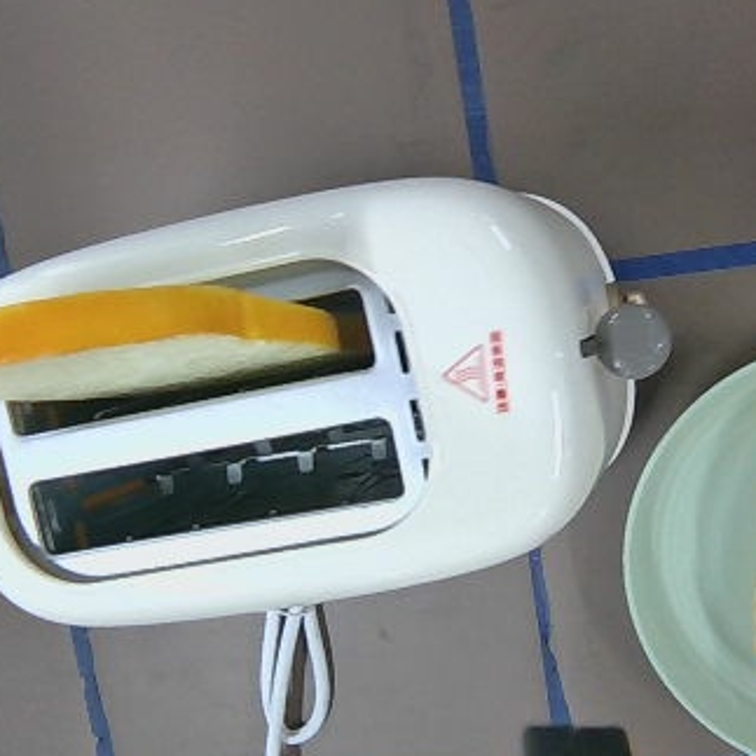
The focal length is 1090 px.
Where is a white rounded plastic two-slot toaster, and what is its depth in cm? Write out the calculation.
Pixel: (424, 457)
Endpoints: (267, 205), (345, 595)
Span in the image = sqrt((345 - 267)^2 + (595 - 205)^2) = 398 px
Real span ≈ 12.6 cm
Depth = focal length * real span / span in the image = 1090 * 12.6 / 398 = 34.5 cm
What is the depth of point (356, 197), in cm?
33.4
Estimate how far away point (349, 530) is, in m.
0.35
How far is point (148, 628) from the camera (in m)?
0.56
